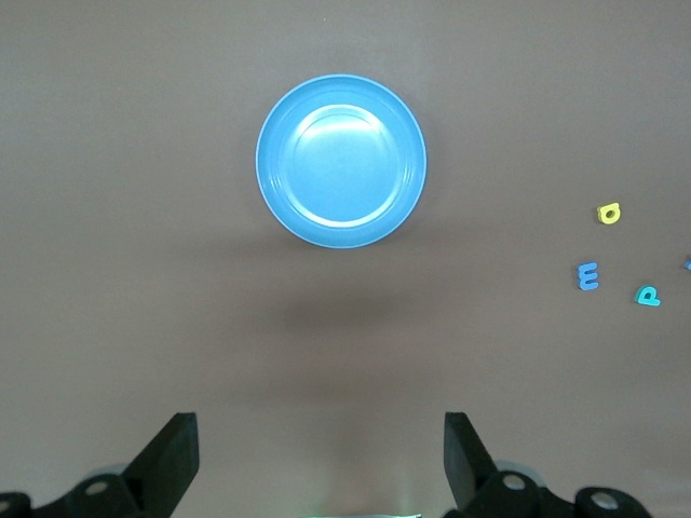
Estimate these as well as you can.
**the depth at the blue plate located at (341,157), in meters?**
Roughly 0.499 meters from the viewpoint.

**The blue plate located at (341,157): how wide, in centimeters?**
19.7 centimeters or so.

